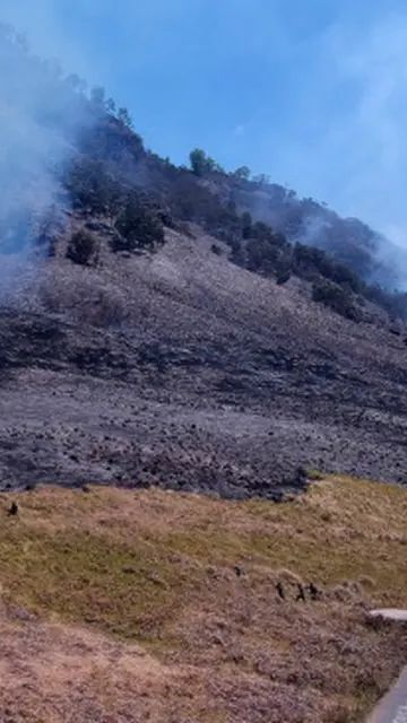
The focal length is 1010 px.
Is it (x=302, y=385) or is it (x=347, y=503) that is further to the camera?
(x=302, y=385)

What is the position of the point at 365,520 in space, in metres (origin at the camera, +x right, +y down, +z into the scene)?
(6.46, 6.33, 40.12)

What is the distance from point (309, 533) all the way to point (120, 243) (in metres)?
40.1

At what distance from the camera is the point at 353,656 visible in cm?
2395

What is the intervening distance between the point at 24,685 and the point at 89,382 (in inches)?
1194

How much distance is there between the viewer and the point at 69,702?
18.2 metres

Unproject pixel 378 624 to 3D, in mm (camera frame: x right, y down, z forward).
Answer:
(4695, 7065, 27078)

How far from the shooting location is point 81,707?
18.0 metres

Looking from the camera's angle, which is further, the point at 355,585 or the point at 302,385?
the point at 302,385

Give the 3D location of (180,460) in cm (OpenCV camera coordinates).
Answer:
(-93, 396, 4031)

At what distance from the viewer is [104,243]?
7150cm

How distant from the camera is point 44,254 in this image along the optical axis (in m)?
63.8

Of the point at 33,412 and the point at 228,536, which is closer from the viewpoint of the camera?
the point at 228,536

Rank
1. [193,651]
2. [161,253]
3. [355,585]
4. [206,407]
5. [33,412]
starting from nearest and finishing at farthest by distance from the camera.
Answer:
1. [193,651]
2. [355,585]
3. [33,412]
4. [206,407]
5. [161,253]

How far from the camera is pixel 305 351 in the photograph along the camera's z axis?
67188 millimetres

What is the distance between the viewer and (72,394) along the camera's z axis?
149 ft

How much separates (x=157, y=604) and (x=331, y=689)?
5662mm

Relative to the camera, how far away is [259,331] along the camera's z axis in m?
67.4

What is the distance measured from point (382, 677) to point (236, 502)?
1540cm

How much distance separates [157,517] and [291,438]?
16.8 meters

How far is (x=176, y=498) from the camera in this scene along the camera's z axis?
3569 centimetres

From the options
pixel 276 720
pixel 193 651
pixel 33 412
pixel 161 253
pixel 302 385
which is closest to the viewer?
pixel 276 720

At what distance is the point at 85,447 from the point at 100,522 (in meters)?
8.09
